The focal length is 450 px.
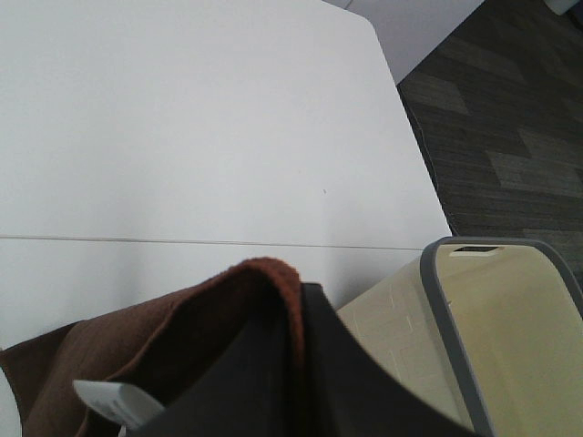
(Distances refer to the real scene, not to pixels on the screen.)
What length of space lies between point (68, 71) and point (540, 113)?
357.0cm

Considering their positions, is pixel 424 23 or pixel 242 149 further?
pixel 424 23

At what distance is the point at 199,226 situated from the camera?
1.870ft

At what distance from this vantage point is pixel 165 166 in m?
0.588

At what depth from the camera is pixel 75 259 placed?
476 millimetres

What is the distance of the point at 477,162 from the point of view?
8.405ft

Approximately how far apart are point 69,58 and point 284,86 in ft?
1.127

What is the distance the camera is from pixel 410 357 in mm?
452

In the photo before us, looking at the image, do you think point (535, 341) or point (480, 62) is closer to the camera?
point (535, 341)

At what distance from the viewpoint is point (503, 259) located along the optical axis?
58.8cm

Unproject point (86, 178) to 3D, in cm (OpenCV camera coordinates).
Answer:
(-23.5, -2.3, 52.5)

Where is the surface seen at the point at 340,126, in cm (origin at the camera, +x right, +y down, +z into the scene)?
(9.2, -13.3, 82.0)

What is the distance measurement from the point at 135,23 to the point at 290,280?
68.5cm

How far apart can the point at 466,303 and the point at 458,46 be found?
297.9cm

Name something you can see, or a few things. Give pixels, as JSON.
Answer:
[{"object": "towel", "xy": [138, 356]}]

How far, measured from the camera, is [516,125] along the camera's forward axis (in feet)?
10.050

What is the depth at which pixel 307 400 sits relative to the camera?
0.091 meters

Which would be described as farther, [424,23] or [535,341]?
[424,23]
